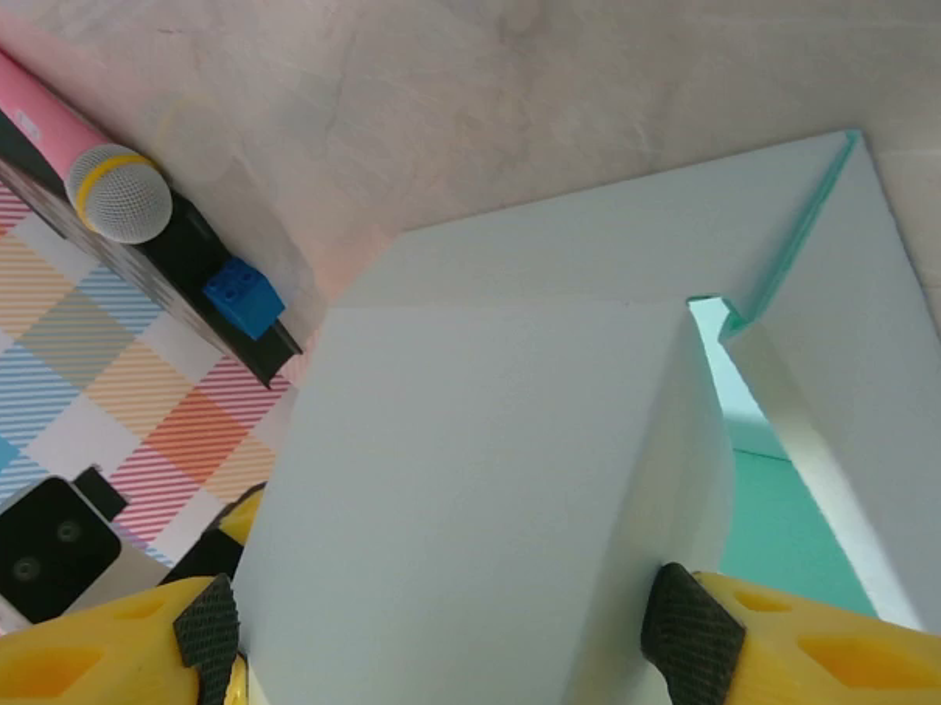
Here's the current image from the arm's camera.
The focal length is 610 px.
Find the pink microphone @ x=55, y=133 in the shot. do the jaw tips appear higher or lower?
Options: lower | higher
lower
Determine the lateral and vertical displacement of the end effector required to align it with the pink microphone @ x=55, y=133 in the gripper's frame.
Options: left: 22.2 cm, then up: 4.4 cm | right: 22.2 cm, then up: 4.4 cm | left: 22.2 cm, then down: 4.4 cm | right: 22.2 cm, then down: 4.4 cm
left: 22.2 cm, then up: 4.4 cm
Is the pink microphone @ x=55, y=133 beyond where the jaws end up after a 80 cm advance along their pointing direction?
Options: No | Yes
No
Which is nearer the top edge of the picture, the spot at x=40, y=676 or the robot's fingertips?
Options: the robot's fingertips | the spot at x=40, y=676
the robot's fingertips
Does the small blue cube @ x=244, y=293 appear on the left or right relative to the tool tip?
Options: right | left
left
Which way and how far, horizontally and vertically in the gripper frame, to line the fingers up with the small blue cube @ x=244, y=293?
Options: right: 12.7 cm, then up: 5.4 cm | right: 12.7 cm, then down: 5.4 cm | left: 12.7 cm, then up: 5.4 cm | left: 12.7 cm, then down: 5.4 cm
left: 12.7 cm, then down: 5.4 cm
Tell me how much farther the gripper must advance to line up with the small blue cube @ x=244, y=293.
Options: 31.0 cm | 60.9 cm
31.0 cm
